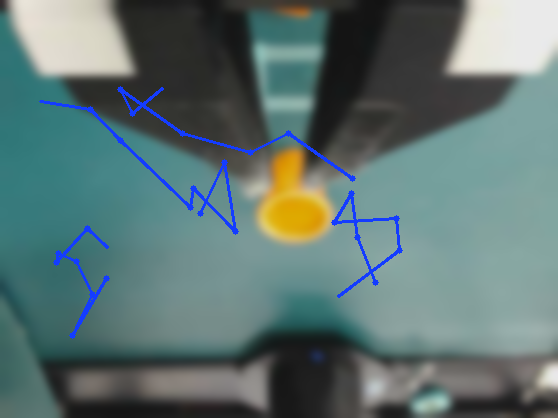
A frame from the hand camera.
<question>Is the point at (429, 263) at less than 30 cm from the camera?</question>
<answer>no</answer>
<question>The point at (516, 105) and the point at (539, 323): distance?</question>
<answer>33.0 cm</answer>
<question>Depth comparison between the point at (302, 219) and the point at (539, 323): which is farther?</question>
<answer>the point at (539, 323)</answer>
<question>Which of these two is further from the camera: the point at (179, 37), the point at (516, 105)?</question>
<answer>the point at (516, 105)</answer>
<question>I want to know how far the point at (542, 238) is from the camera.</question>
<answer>55.5 cm</answer>
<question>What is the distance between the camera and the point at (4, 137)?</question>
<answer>48.1 cm</answer>
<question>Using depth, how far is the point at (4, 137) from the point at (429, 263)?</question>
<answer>42.1 cm</answer>
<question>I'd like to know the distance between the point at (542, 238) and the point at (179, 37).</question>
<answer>55.2 cm</answer>
